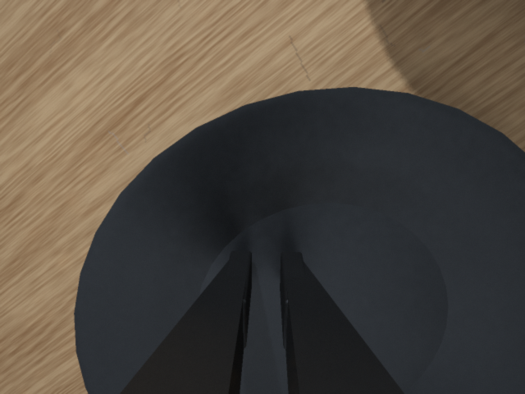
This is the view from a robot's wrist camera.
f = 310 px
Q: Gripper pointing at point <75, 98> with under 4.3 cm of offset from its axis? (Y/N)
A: N
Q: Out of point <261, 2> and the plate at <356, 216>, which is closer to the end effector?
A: closer: the plate at <356, 216>
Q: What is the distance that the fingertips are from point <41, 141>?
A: About 10 cm straight-line.
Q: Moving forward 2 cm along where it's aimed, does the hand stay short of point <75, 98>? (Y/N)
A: N
